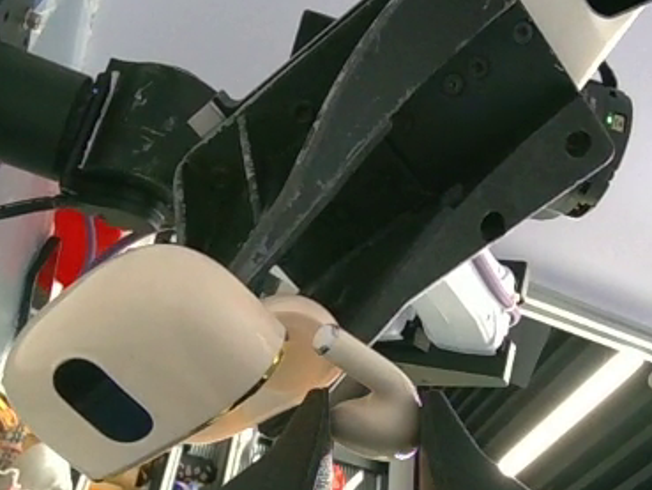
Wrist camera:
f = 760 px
1. How much farther into the scene does the spot at (131, 489) lie than the spot at (386, 319)? [m] Leave out the unit.
3.875
2. Which is farther out, the spot at (242, 191) or the spot at (603, 466)?
spot at (603, 466)
3. Give me the depth of the spot at (509, 485). [m] Leave out the unit.
0.092
4. What is the depth value of the spot at (442, 18)? [m] Leave out the unit.
0.191
